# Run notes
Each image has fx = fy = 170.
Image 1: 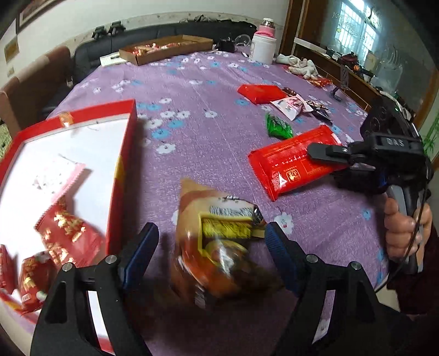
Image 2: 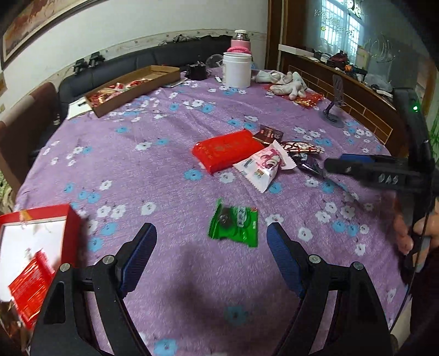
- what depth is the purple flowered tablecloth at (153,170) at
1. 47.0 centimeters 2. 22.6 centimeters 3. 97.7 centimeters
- 2. 22.6 centimeters
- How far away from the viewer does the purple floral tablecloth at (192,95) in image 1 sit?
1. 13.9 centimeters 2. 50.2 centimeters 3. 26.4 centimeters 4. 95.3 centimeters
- 3. 26.4 centimeters
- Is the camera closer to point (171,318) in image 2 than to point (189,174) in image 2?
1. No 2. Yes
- 2. Yes
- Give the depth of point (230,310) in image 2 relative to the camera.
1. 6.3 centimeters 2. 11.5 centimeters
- 2. 11.5 centimeters
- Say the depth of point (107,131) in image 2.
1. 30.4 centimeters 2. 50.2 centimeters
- 1. 30.4 centimeters
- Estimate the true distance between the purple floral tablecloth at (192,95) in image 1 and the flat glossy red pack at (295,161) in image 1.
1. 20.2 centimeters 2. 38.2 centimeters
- 1. 20.2 centimeters
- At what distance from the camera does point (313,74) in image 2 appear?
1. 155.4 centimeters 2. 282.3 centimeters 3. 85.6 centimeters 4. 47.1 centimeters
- 3. 85.6 centimeters
